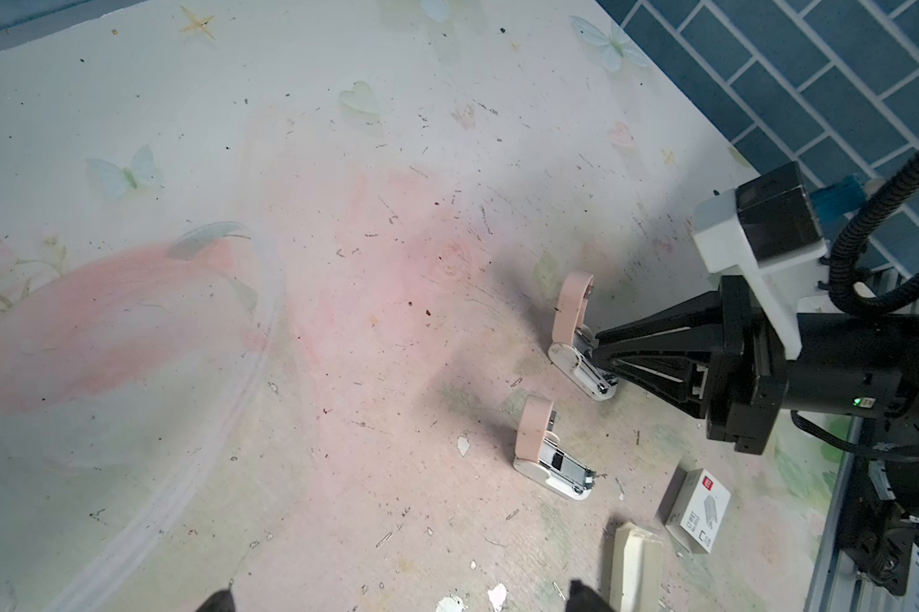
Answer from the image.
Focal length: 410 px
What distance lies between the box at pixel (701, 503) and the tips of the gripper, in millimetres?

~339 millimetres

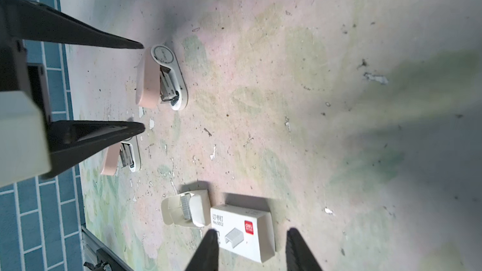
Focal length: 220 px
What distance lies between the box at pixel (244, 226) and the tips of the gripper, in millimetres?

~72 millimetres

